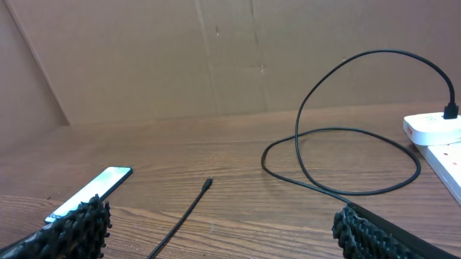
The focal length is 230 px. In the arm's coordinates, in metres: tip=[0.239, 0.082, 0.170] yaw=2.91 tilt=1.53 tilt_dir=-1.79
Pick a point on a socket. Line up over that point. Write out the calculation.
Socket: pixel (439, 140)
Spot straight below the gripper: below the picture
Error right in the picture ~ 0.274 m
Error up in the picture ~ 0.223 m
Picture right, in the arm's axes = (cos(yaw), sin(yaw)) = (cos(2.91), sin(2.91)) = (-0.973, 0.230)
Picture up, in the arm's axes = (-sin(yaw), cos(yaw)) = (-0.230, -0.973)
Move = error right * picture right + error up * picture up = 0.274 * (-0.973, 0.230) + 0.223 * (-0.230, -0.973) = (-0.318, -0.154) m
Target = tip + move = (0.239, 0.082) + (-0.318, -0.154) = (-0.079, -0.072) m
Length of the move = sqrt((-0.318)**2 + (-0.154)**2) = 0.353 m
Lined up before the move (within 0.02 m)? 0.353 >= 0.02, so no
